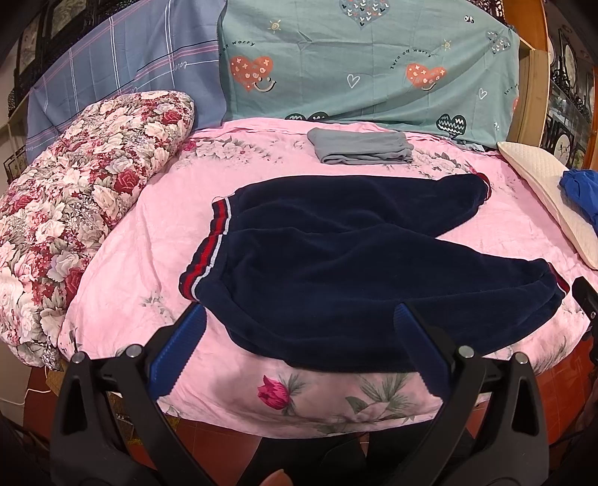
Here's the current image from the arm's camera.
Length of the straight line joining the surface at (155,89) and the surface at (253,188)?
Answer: 698 millimeters
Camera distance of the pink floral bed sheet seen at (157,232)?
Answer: 343 millimeters
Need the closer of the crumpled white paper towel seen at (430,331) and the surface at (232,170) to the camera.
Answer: This image doesn't seem to have a crumpled white paper towel in it.
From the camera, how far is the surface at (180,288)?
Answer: 221 millimeters
